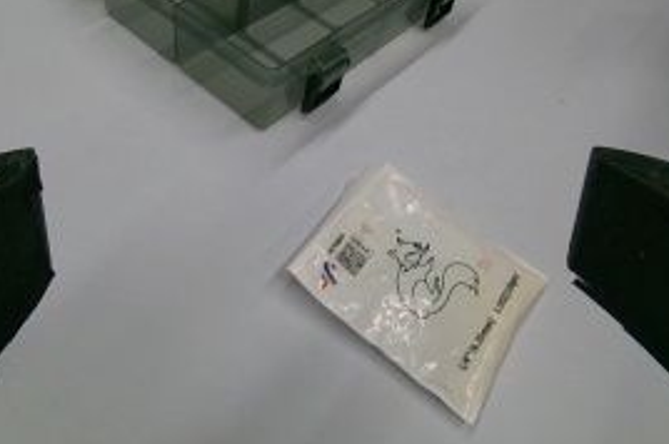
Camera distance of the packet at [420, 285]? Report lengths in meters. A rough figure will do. 0.22
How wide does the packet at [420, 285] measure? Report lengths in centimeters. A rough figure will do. 9
